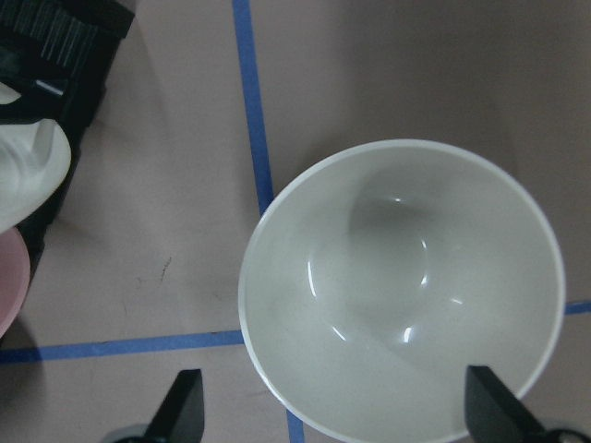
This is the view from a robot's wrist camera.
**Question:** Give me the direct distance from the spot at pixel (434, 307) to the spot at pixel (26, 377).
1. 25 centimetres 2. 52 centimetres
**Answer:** 1.

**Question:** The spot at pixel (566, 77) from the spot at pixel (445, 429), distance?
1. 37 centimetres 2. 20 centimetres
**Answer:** 2.

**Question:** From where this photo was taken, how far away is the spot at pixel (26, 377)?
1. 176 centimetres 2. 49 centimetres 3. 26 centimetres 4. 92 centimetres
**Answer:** 3.

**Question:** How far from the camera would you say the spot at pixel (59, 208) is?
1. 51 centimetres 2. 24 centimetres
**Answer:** 2.

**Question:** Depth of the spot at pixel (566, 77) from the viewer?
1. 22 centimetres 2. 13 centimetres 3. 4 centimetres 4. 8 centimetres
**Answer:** 1.

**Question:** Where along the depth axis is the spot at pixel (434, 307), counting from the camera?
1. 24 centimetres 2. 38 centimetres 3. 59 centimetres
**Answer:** 1.

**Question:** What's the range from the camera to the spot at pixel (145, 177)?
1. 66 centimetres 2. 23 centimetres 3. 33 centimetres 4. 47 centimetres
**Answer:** 2.

